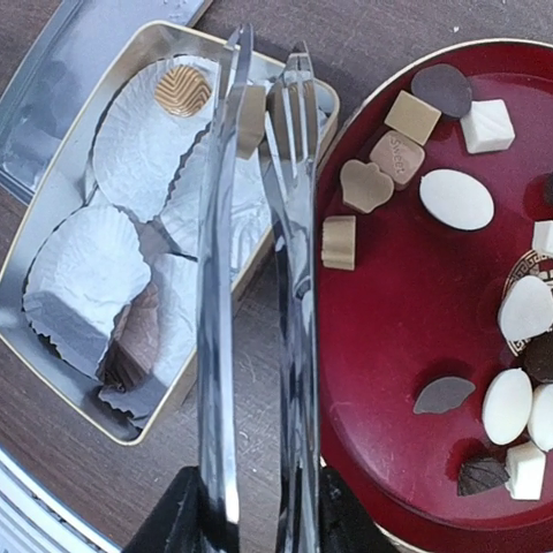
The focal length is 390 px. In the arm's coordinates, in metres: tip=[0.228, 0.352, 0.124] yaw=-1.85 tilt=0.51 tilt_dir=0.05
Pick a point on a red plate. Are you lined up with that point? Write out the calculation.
Red plate: at (406, 319)
Going straight down, the gripper lands at: (258, 483)
Offset right in the picture ≈ 0.058 m
Offset up in the picture ≈ 0.035 m
Picture right, in the arm's axes = (cos(yaw), sin(yaw)) = (cos(-1.85), sin(-1.85)) = (-0.276, -0.961)
Picture up, in the arm's axes = (-sin(yaw), cos(yaw)) = (0.961, -0.276)
Move = offset right × picture right + offset up × picture up = 0.058 × (-0.276, -0.961) + 0.035 × (0.961, -0.276) = (0.018, -0.065) m
Goal = tip + move = (0.228, 0.352) + (0.018, -0.065) = (0.246, 0.287) m
Length of the move = √(0.018² + (-0.065)²) = 0.067 m
Lined up (within 0.02 m)? 0.067 ≥ 0.02, so no
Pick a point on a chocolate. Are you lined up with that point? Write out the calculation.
Chocolate: at (439, 85)
Going straight down, the gripper lands at: (258, 483)
Offset right in the picture ≈ 0.084 m
Offset up in the picture ≈ 0.154 m
Picture right, in the arm's axes = (cos(yaw), sin(yaw)) = (cos(-1.85), sin(-1.85)) = (-0.276, -0.961)
Picture up, in the arm's axes = (-sin(yaw), cos(yaw)) = (0.961, -0.276)
Move = offset right × picture right + offset up × picture up = 0.084 × (-0.276, -0.961) + 0.154 × (0.961, -0.276) = (0.125, -0.123) m
Goal = tip + move = (0.228, 0.352) + (0.125, -0.123) = (0.353, 0.229) m
Length of the move = √(0.125² + (-0.123)²) = 0.175 m
Lined up (within 0.02 m)? 0.175 ≥ 0.02, so no
